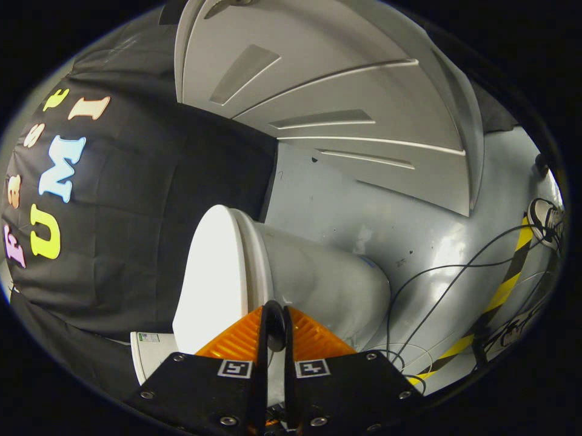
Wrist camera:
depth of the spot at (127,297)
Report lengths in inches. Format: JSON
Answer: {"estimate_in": 28.9}
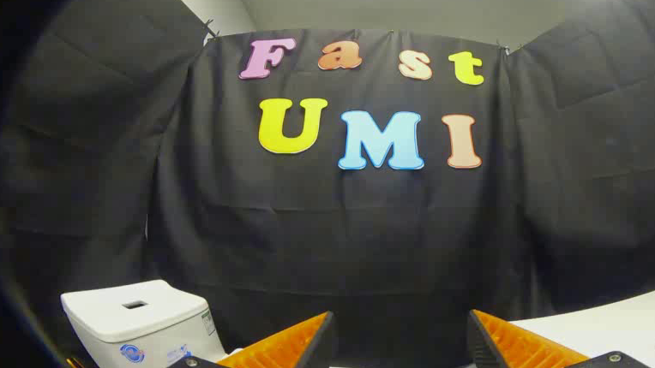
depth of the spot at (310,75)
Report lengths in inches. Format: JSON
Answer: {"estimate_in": 57.4}
